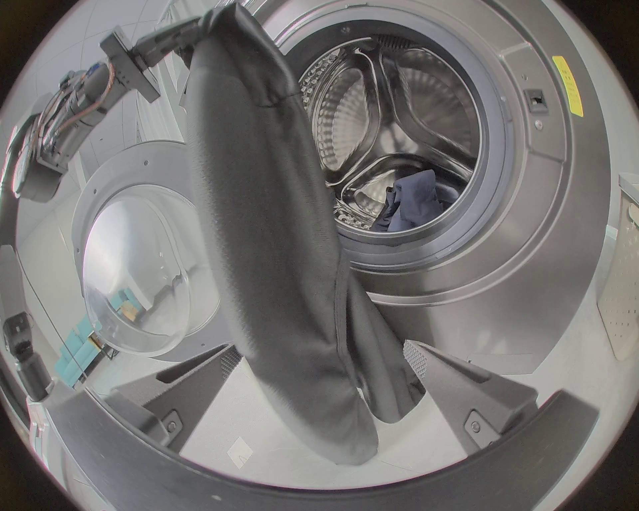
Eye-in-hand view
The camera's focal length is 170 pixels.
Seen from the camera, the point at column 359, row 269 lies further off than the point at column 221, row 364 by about 19.2 centimetres.
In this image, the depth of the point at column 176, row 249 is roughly 24.8 centimetres.
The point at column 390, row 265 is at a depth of 22.4 centimetres.
